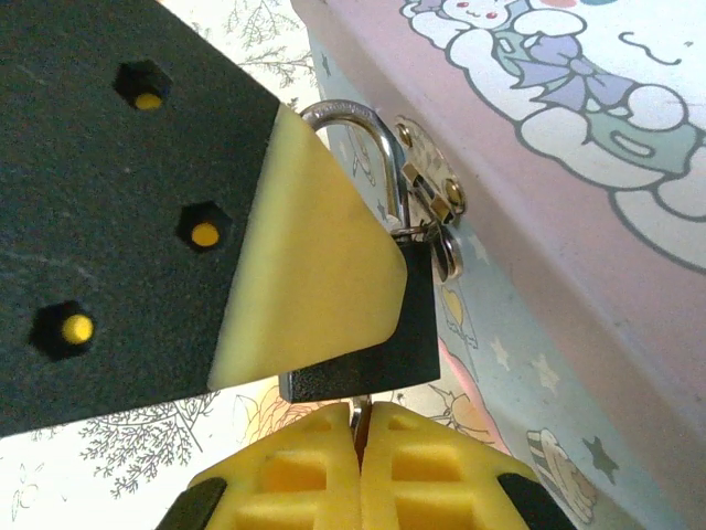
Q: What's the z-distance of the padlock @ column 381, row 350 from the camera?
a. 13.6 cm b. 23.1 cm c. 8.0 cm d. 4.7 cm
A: c. 8.0 cm
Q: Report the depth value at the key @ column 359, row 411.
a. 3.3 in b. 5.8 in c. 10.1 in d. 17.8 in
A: a. 3.3 in
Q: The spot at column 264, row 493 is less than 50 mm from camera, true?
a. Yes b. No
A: b. No
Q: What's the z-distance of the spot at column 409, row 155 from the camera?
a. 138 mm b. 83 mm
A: b. 83 mm
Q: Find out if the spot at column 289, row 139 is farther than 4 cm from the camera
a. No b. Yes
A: b. Yes
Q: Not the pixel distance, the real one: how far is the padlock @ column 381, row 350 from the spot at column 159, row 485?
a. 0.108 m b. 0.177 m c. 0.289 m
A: a. 0.108 m
